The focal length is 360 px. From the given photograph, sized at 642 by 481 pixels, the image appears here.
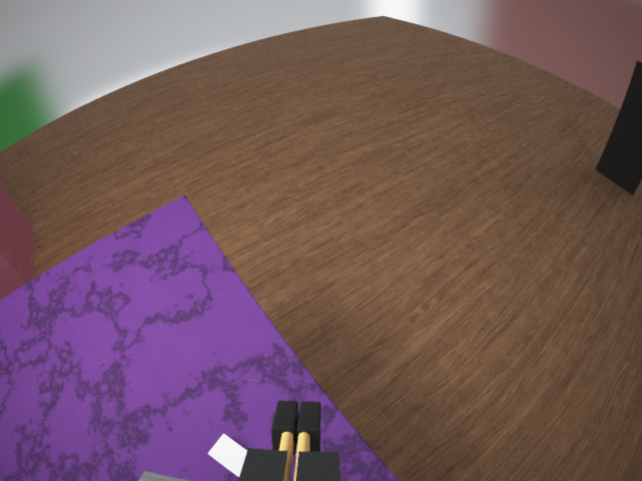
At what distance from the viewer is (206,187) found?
78.05 inches

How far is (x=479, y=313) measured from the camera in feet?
4.390

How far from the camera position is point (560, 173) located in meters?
1.957

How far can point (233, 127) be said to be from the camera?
8.067 ft

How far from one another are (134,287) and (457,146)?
2.132 metres

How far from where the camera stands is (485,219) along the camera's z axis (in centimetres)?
169.7

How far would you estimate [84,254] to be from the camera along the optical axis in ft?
2.070

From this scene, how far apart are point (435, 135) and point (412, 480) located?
80.67 inches

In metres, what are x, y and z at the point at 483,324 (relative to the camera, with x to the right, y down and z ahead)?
(0.653, 0.337, 1.302)

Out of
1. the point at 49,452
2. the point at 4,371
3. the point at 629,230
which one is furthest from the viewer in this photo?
the point at 629,230

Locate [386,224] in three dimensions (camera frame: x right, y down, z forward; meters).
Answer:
(0.319, -0.075, 1.704)

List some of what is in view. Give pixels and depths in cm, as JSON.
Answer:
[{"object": "block", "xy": [229, 454], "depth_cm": 36.5}]

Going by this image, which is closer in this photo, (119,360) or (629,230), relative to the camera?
(119,360)

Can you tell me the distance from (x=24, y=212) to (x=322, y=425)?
275.0 centimetres

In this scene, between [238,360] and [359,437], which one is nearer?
[359,437]

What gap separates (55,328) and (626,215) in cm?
271.3

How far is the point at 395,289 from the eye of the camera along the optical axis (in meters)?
1.448

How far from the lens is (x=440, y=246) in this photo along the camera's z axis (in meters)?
1.595
